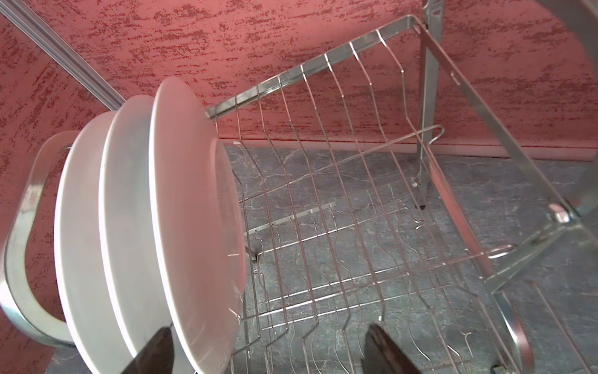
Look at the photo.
**Which of the surface at <371, 23> and the surface at <501, 161> is at the front, depth-wise?
A: the surface at <501, 161>
B: the surface at <371, 23>**
B

**What's the distance to the surface at <33, 106> from the camera position?
A: 2.4 in
B: 21.7 in
C: 10.4 in
D: 5.0 in**
B

**Say the depth of the surface at <43, 178>.
A: 7.4 in
B: 12.5 in
C: 4.4 in
D: 2.6 in**
A

**closest to cam between the surface at <109, 155> and the surface at <152, 46>?
A: the surface at <152, 46>
B: the surface at <109, 155>**
B

**What's the camera depth reading for the surface at <302, 278>?
A: 38.9 in
B: 20.4 in**
B

**Roughly how far is the surface at <371, 23> from the surface at <109, 155> in the actual scene?
A: 6.9 in
B: 68.7 in
C: 31.9 in
D: 14.8 in**
D

**How far from the surface at <302, 278> is the surface at <43, 178>?
A: 33.7 in
B: 7.9 in
C: 16.3 in**
C

